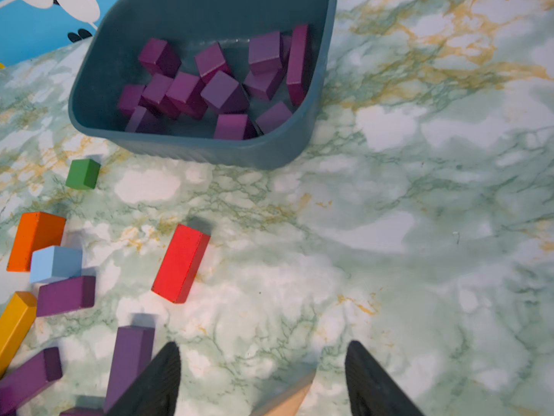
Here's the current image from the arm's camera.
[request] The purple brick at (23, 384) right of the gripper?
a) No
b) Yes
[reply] a) No
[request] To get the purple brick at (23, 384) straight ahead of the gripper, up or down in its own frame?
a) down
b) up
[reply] a) down
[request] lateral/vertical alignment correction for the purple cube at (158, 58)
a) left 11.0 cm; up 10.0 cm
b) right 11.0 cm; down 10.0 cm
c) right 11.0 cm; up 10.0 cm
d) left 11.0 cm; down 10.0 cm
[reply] a) left 11.0 cm; up 10.0 cm
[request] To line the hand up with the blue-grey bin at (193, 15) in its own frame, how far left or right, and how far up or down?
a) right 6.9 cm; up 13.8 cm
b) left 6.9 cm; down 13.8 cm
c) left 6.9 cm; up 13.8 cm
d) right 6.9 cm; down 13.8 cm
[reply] c) left 6.9 cm; up 13.8 cm
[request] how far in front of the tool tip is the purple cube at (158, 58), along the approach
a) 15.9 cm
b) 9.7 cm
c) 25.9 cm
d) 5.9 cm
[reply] c) 25.9 cm
